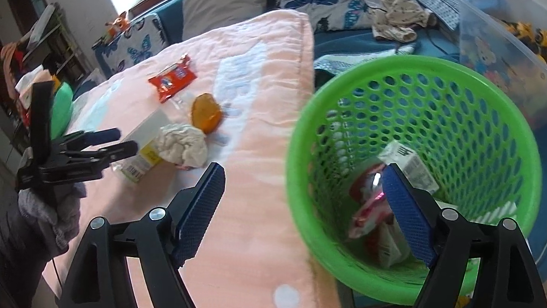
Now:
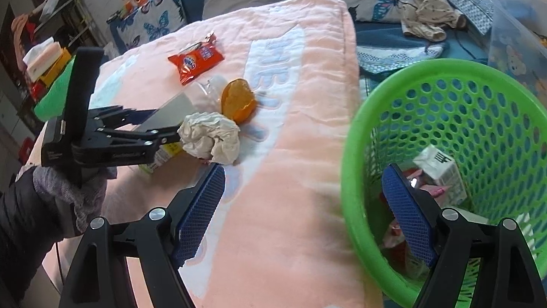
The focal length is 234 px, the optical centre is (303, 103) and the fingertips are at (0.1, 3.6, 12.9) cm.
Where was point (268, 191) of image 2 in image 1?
[229, 187]
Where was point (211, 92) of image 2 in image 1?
[183, 107]
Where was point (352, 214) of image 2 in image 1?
[296, 202]
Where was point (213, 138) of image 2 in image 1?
[183, 145]
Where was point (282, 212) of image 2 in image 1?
[240, 203]
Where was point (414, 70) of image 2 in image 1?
[359, 69]
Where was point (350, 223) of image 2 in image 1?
[294, 210]
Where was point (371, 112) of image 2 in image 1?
[315, 110]
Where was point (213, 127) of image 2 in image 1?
[182, 135]
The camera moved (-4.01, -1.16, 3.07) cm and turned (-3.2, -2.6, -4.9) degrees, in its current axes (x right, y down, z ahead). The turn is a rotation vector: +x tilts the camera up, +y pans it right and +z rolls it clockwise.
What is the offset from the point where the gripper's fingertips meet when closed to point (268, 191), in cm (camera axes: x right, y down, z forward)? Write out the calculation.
Same point in image 1: (229, 187)
Lens distortion: too large to triangulate
Depth by eye ≈ 19.7 cm
Right of the camera ≈ -3.1 cm
Down from the camera ≈ 7.9 cm
Offset = (right, down, depth) − fingertips = (-3.1, 7.9, 19.7) − (0.1, 3.6, 12.9) = (-3.2, 4.3, 6.8) cm
Between the fingers? no
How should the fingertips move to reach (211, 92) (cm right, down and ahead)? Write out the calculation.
Same point in image 1: (183, 107)
Lens distortion: too large to triangulate
Depth by eye ≈ 25.8 cm
Right of the camera ≈ -10.8 cm
Down from the camera ≈ -1.3 cm
Offset = (right, down, depth) − fingertips = (-10.8, -1.3, 25.8) − (0.1, 3.6, 12.9) = (-10.9, -4.9, 12.9) cm
Between the fingers? no
